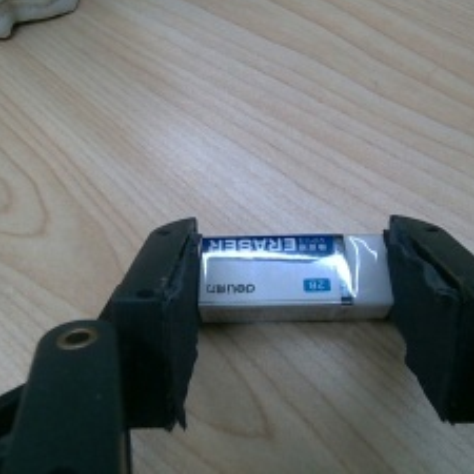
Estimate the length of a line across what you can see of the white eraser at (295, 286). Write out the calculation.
True size ≈ 1.6 cm
Edge pixels: (294, 237), (296, 319)
Size in pixels = √((296 - 294)² + (319 - 237)²) = 82 px
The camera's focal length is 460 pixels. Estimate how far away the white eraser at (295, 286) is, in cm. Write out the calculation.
Depth = focal length × true size / size in pixels = 460 × 1.6 / 82 = 9.0 cm
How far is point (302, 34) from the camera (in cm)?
16.2
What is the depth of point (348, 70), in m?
0.15
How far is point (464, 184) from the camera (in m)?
0.13
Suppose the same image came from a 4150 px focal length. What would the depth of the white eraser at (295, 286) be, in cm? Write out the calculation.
Depth = focal length × true size / size in pixels = 4150 × 1.6 / 82 = 81.0 cm
